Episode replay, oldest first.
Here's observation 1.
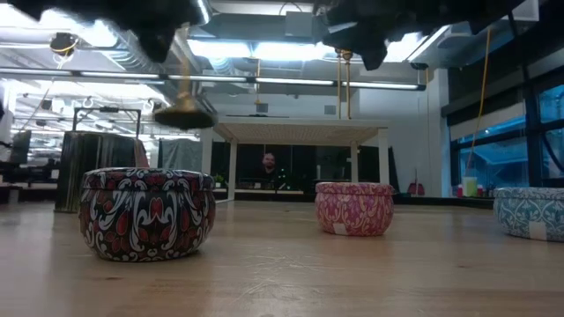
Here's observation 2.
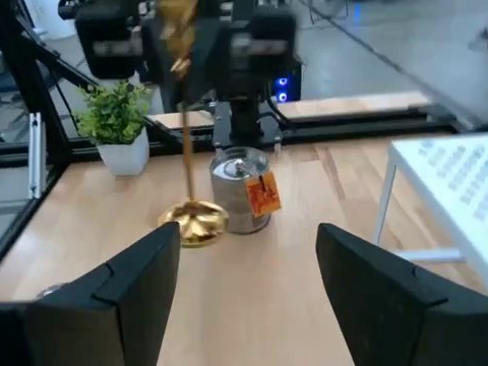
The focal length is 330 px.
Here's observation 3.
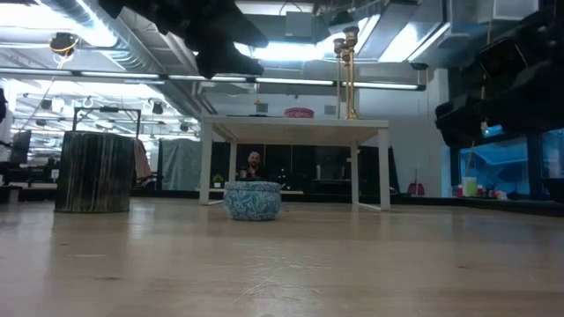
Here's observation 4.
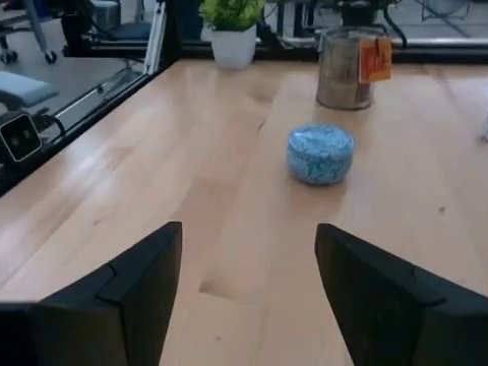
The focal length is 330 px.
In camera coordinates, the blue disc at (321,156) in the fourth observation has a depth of 28.7 centimetres.
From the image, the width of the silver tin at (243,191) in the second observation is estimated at 8.1 centimetres.
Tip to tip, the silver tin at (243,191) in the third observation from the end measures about 11.5 centimetres.
